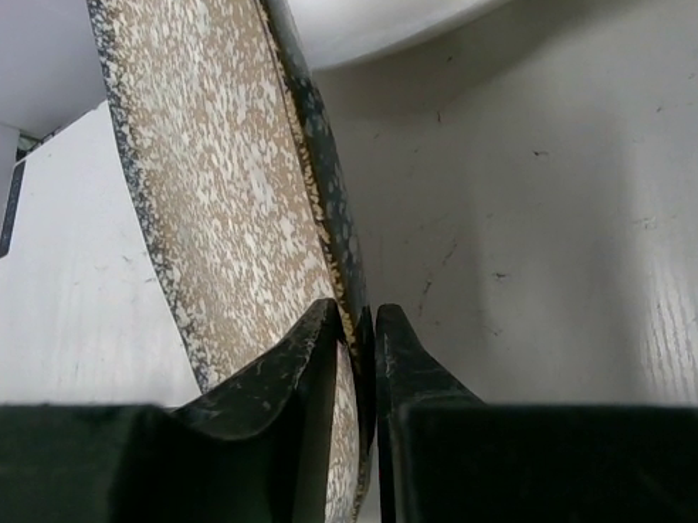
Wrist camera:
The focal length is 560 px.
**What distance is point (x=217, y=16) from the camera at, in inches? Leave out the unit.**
7.2

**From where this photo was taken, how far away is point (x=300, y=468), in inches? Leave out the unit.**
3.2

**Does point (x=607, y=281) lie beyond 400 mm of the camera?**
No.

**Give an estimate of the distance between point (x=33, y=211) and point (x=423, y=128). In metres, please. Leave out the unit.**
0.476

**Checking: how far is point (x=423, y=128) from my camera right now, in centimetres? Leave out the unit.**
25.9

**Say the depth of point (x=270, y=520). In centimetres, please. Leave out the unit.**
6.3

